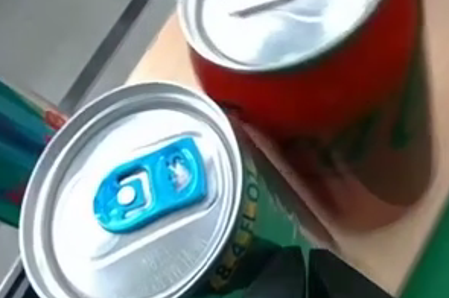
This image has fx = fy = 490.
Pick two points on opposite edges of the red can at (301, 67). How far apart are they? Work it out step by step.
Actual span ≈ 5.7 cm
Edge pixels: (196, 75), (424, 58)
Span in pixels = √((424 - 196)² + (75 - 58)²) = 229 px
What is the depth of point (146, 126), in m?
0.106
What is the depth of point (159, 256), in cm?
9.4
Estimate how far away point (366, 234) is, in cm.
21.2
